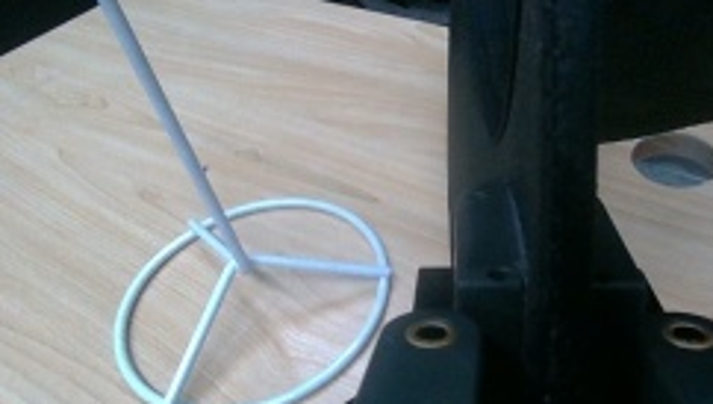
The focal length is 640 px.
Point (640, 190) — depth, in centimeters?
roughly 34.1 cm
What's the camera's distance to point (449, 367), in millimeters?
roughly 69 mm
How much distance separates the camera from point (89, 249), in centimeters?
roughly 39.3 cm
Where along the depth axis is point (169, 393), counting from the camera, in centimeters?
roughly 29.4 cm
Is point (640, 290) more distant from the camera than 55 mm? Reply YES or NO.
YES
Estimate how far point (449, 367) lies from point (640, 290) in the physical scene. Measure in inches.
roughly 1.1 in
